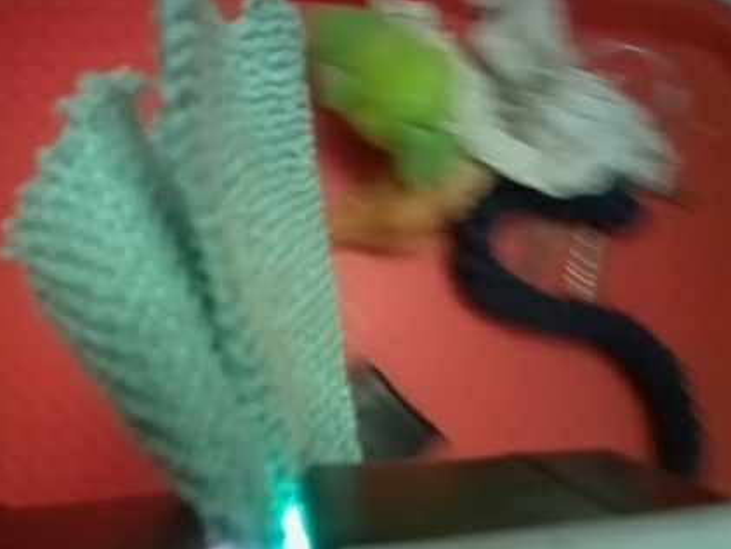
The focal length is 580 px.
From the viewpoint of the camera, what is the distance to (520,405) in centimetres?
21.3

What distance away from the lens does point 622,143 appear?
224 mm

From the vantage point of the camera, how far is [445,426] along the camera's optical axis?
0.206 m

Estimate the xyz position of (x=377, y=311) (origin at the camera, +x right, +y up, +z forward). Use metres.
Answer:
(0.005, -0.013, 0.208)

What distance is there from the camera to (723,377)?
0.762 feet

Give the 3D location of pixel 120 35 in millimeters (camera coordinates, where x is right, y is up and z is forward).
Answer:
(-87, 88, 202)

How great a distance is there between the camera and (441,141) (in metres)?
0.201

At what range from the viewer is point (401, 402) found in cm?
20.1

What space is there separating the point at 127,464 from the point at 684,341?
8.34 inches

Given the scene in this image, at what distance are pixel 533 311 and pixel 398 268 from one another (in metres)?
0.050

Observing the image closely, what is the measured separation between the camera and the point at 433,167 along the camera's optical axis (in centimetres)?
20.2

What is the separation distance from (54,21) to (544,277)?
20.1cm

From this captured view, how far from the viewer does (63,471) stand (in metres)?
0.178

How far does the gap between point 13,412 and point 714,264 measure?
0.885ft

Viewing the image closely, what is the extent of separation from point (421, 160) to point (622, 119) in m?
0.080

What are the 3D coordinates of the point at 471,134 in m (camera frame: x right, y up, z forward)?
(0.036, 0.048, 0.209)

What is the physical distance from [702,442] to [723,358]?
33 mm

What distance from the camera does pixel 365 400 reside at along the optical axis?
19.7 centimetres
